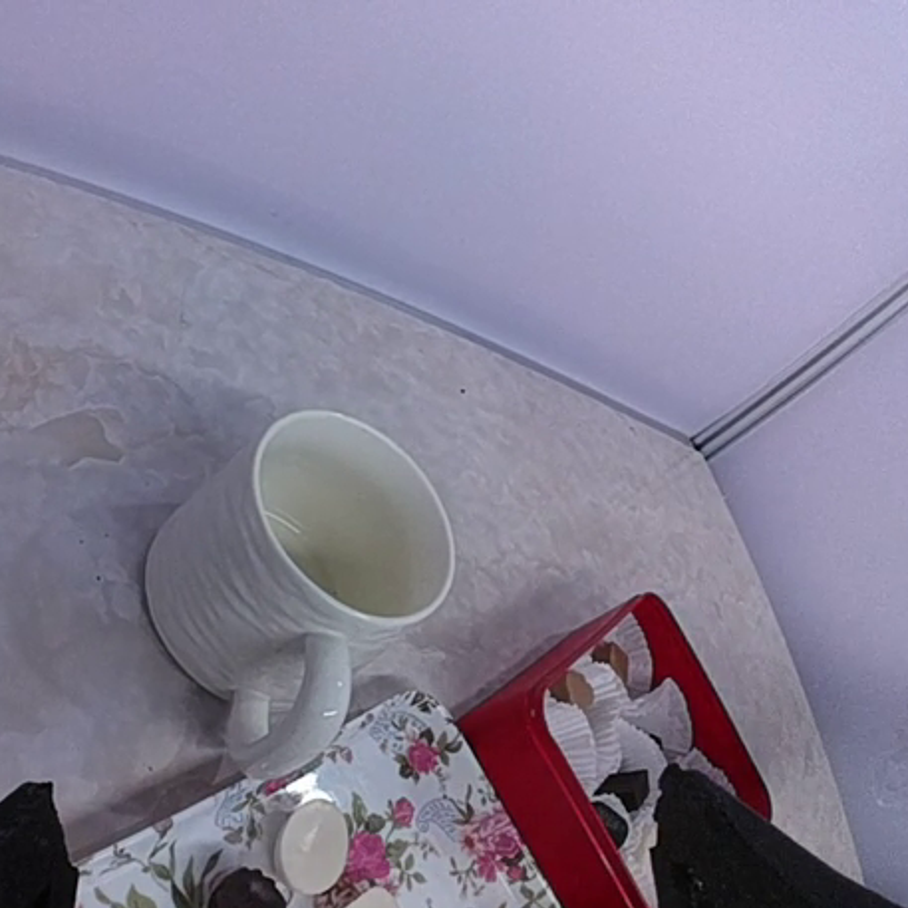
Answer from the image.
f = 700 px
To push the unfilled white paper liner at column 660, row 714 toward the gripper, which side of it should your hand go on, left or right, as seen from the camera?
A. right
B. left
A
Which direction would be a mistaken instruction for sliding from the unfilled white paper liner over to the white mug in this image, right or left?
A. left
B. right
B
